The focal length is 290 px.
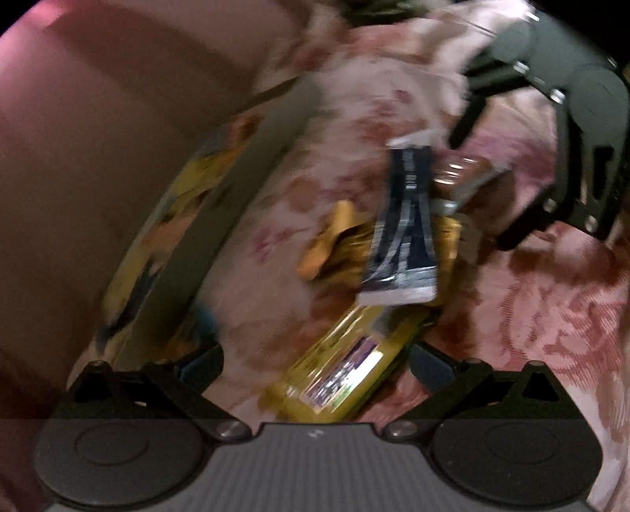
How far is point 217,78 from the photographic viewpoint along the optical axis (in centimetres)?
46.8

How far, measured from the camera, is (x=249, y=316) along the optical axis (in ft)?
0.67

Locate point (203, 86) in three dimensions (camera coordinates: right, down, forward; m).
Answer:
(-0.235, -0.382, 0.480)

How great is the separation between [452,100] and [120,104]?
0.53m

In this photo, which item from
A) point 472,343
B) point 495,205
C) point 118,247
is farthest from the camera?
point 118,247

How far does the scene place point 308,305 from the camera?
0.674 ft

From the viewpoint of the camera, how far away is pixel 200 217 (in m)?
0.22

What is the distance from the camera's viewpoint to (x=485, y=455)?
4.5cm

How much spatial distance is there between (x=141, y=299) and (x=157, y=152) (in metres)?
0.33

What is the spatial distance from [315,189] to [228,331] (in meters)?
0.13

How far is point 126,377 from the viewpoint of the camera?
8.0 centimetres

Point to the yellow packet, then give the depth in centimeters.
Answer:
(339, 366), 17.0 centimeters

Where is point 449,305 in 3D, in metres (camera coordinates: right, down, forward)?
(0.082, 0.020, 0.170)

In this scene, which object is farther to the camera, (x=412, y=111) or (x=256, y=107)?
(x=256, y=107)

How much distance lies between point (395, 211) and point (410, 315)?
0.07 m

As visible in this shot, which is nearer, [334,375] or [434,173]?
[334,375]

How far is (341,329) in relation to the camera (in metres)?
0.18

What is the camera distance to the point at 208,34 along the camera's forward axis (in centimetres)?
34.4
